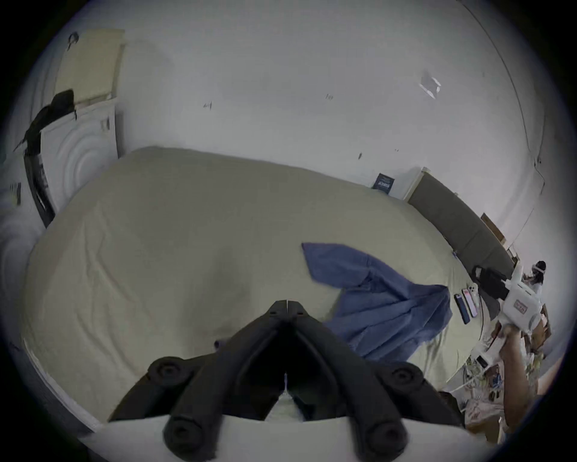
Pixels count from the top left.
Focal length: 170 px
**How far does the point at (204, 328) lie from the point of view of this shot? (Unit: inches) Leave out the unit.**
9.2

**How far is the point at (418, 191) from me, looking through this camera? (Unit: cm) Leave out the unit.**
107.2

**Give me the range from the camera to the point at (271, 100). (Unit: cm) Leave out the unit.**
72.9

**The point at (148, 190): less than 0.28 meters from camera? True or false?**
false

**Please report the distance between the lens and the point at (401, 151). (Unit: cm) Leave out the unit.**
99.0

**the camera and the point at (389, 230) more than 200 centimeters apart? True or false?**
false

